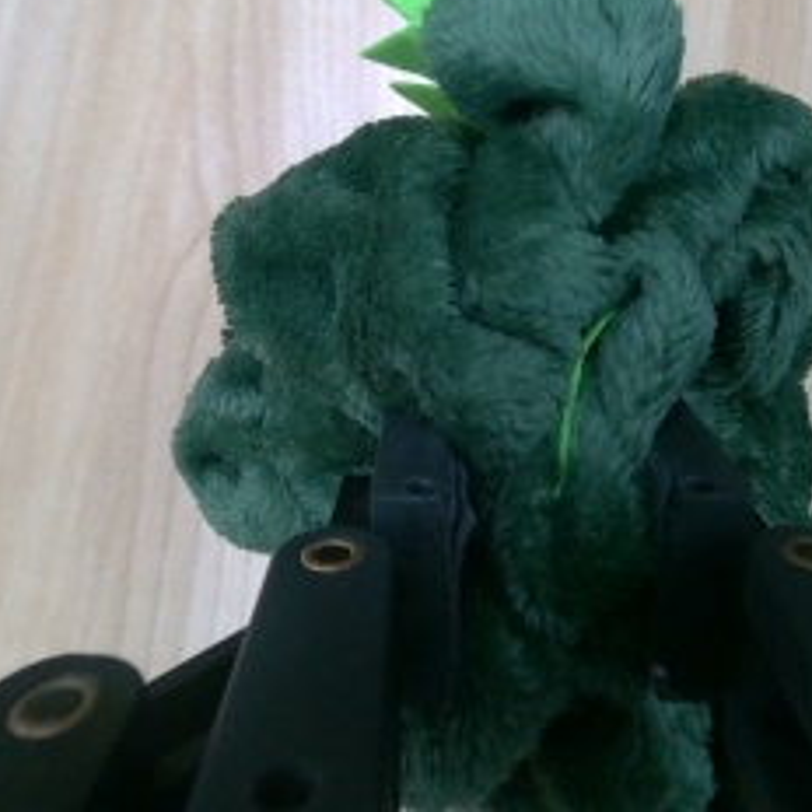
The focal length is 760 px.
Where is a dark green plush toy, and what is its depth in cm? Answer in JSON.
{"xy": [533, 267], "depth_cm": 7.6}
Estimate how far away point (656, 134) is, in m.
0.08
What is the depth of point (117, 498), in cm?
24.9
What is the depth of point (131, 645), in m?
0.24
